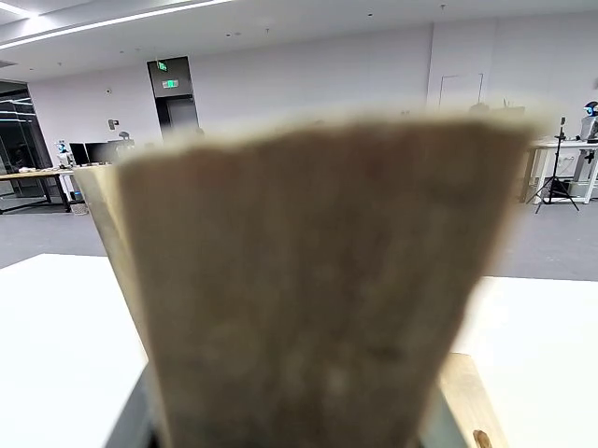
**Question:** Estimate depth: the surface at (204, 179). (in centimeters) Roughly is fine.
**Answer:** 6 cm

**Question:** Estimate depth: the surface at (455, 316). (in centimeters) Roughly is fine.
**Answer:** 7 cm

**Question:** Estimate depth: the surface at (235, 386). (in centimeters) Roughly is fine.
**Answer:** 8 cm

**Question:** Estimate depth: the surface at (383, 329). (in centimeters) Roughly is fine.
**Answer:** 7 cm

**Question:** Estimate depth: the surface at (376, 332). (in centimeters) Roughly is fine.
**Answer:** 7 cm

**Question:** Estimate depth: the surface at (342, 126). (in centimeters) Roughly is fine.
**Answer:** 6 cm

